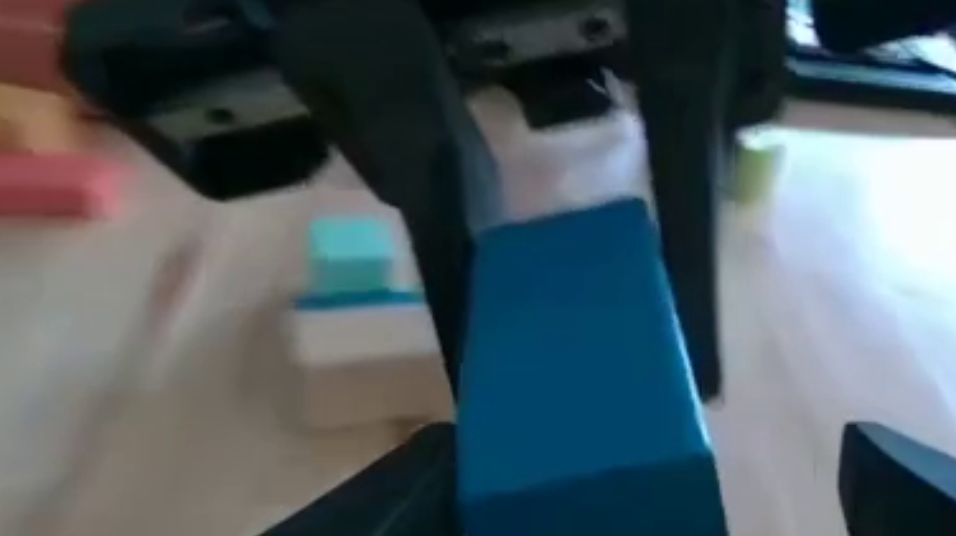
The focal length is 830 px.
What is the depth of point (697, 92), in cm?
13.9
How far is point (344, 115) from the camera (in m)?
0.146
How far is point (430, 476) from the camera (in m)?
0.089
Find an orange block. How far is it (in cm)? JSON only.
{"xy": [16, 120], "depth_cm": 36.3}
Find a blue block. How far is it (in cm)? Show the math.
Pixel: (591, 506)
Edge pixels: (459, 448), (695, 397)
Span in pixels = √((695 - 459)² + (448 - 397)²) = 241 px
Physical span ≈ 2.8 cm
Distance from the camera = focal length × physical span / span in pixels = 830 × 2.8 / 241 = 9.6 cm
